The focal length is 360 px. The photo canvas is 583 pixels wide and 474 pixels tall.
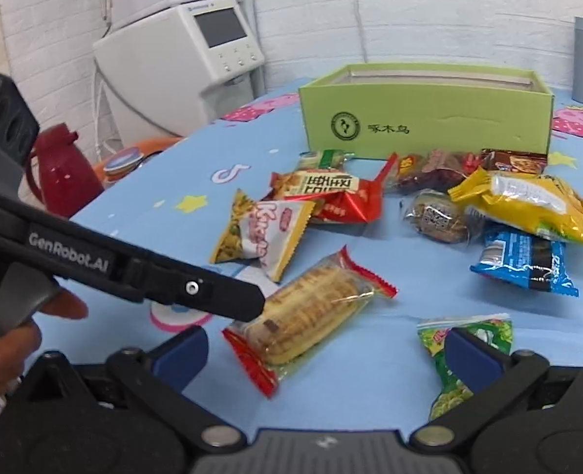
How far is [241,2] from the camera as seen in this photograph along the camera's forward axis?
85.3 cm

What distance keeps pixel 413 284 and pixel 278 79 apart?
2.888 feet

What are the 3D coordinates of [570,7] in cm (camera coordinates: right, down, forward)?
(58.3, -50.8, 49.3)

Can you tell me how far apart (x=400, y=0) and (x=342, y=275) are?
769mm

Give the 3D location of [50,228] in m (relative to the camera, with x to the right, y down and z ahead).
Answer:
(-0.085, -0.003, 0.108)

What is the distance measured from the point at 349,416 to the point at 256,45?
95.6 cm

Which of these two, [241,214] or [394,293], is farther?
[241,214]

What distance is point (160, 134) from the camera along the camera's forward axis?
96.1 cm

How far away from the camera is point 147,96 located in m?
0.895

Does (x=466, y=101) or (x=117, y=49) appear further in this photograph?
(x=117, y=49)

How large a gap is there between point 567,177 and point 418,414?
1.047ft

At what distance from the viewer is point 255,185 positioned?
1.348ft

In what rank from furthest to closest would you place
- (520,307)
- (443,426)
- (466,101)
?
(466,101), (520,307), (443,426)

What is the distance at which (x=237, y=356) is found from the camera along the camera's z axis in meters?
0.218

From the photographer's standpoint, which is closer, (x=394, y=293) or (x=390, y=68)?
(x=394, y=293)

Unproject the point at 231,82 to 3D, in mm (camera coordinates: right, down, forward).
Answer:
(-160, -391, 867)

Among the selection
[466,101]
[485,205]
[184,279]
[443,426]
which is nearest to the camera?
[443,426]

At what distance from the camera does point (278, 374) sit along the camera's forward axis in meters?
0.199

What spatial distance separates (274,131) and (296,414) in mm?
470

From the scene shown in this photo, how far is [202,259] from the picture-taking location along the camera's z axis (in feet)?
1.023

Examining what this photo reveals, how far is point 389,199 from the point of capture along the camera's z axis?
1.089 ft

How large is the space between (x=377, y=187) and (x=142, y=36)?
81.1 centimetres

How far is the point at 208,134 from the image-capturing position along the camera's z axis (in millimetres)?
636
